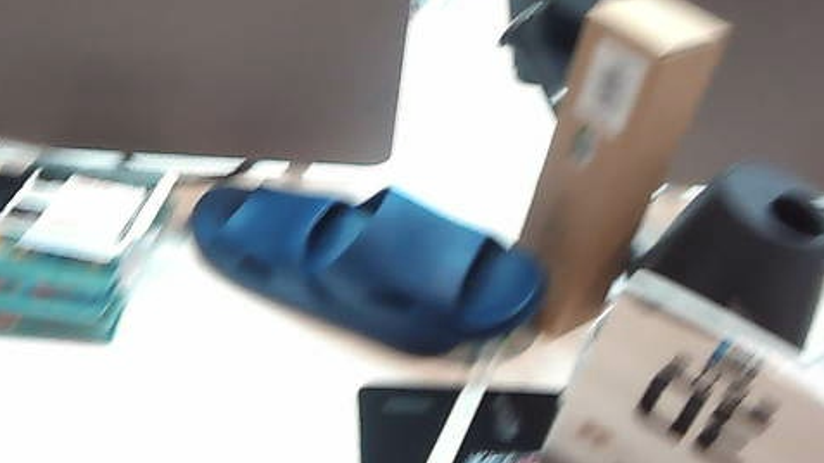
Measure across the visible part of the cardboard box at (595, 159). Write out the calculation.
Physical size ≈ 8.7 cm
Endpoints: (553, 140), (655, 188)
Apparent size = sqrt((655 - 553)^2 + (188 - 140)^2) = 113 px
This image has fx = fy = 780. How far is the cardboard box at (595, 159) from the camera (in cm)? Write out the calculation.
Depth = focal length * physical size / apparent size = 780 * 8.7 / 113 = 60.1 cm
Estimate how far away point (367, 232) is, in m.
0.63
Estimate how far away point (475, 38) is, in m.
1.10
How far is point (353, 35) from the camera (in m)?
0.71
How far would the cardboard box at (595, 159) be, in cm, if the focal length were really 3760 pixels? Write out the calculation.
Depth = focal length * physical size / apparent size = 3760 * 8.7 / 113 = 289.5 cm
